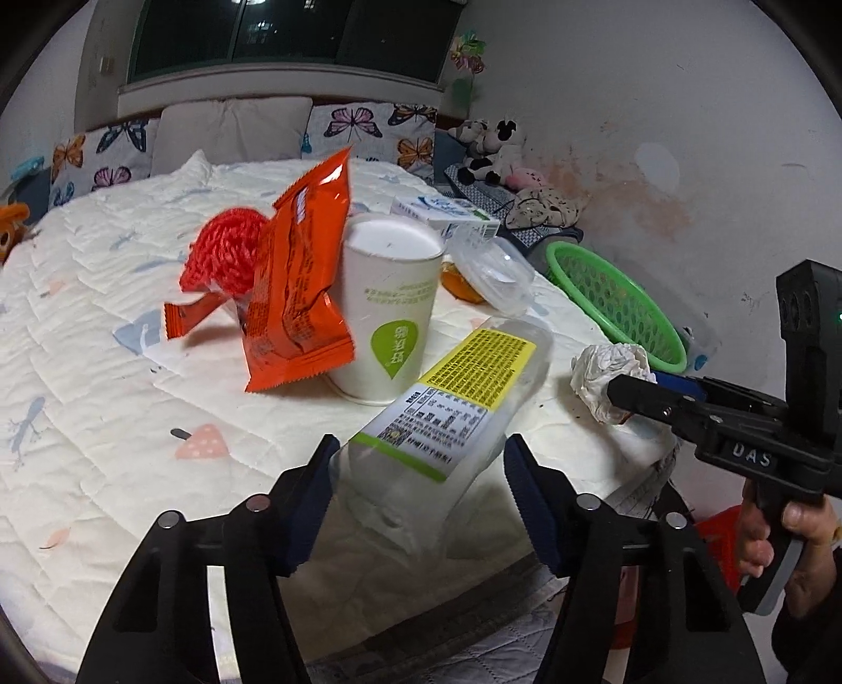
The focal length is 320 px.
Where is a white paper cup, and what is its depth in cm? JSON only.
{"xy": [390, 311], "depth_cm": 14.3}
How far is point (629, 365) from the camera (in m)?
0.159
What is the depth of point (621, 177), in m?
0.866
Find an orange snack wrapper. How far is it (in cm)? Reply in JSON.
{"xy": [300, 295], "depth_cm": 12.0}
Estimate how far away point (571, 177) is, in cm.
106.1
